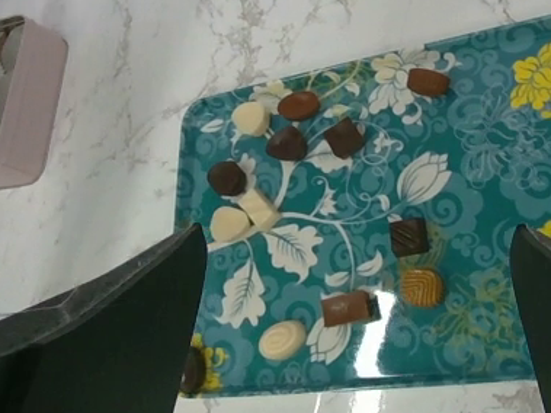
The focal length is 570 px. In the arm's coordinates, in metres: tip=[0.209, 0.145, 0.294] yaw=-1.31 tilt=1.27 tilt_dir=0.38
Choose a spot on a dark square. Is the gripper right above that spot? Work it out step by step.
Dark square: at (409, 233)
Where the gripper would land: (502, 331)
Gap right in the image ≈ -0.059 m
Gap up in the image ≈ 0.071 m
Image right, in the arm's axes = (cos(yaw), sin(yaw)) = (cos(-1.31), sin(-1.31)) = (0.258, -0.966)
Image up, in the arm's axes = (-sin(yaw), cos(yaw)) = (0.966, 0.258)
Move = gap right · image right + gap up · image up = -0.059 · (0.258, -0.966) + 0.071 · (0.966, 0.258) = (0.053, 0.075) m
Goal = tip + move = (0.209, 0.145) + (0.053, 0.075) = (0.262, 0.220) m
Length of the move = √(0.053² + 0.075²) = 0.092 m
Lined up (within 0.02 m)? 0.092 ≥ 0.02, so no
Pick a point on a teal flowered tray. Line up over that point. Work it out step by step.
Teal flowered tray: at (528, 143)
Where the gripper would land: (502, 331)
Gap right in the image ≈ 0.033 m
Gap up in the image ≈ 0.134 m
Image right, in the arm's axes = (cos(yaw), sin(yaw)) = (cos(-1.31), sin(-1.31)) = (0.258, -0.966)
Image up, in the arm's axes = (-sin(yaw), cos(yaw)) = (0.966, 0.258)
Move = gap right · image right + gap up · image up = 0.033 · (0.258, -0.966) + 0.134 · (0.966, 0.258) = (0.138, 0.003) m
Goal = tip + move = (0.209, 0.145) + (0.138, 0.003) = (0.347, 0.148) m
Length of the move = √(0.138² + 0.003²) = 0.138 m
Lined up before the move (within 0.02 m)? 0.138 ≥ 0.02, so no
